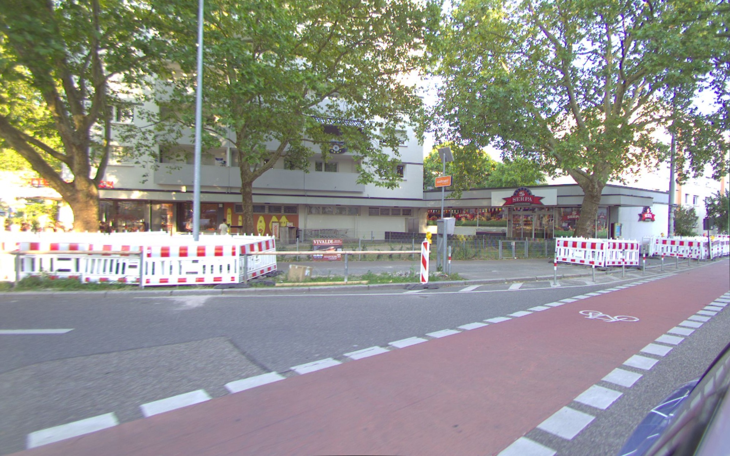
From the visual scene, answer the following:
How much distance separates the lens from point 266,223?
28.4 meters

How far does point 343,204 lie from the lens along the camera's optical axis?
30.4 meters

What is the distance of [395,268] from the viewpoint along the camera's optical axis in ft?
41.0

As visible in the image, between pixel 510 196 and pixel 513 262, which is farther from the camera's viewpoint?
pixel 510 196

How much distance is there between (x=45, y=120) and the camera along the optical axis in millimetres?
18453

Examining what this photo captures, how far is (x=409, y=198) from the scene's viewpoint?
31839 millimetres

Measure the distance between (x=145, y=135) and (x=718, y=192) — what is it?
7144 centimetres

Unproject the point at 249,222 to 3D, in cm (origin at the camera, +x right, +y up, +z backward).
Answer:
(-675, 9, -2296)

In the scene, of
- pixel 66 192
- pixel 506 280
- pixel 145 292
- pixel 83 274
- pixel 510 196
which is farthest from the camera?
pixel 510 196

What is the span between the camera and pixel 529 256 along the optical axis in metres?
18.1

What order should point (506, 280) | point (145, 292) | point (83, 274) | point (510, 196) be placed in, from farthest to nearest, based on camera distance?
1. point (510, 196)
2. point (506, 280)
3. point (83, 274)
4. point (145, 292)

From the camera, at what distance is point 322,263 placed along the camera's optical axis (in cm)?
1416

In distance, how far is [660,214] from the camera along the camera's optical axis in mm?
29485

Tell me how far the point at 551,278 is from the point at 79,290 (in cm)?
1273

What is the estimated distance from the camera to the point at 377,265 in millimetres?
13594

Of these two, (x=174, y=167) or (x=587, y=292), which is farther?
(x=174, y=167)

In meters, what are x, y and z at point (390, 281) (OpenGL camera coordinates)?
(0.79, -1.47, -9.93)

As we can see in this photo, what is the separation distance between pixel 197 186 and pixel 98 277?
1951 cm

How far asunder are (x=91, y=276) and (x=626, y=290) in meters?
12.8

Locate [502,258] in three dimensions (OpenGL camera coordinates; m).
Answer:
(6.45, -1.53, -17.16)

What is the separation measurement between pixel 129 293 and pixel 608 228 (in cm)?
2743

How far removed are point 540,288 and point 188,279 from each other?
861 centimetres

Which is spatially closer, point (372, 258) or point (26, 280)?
point (26, 280)
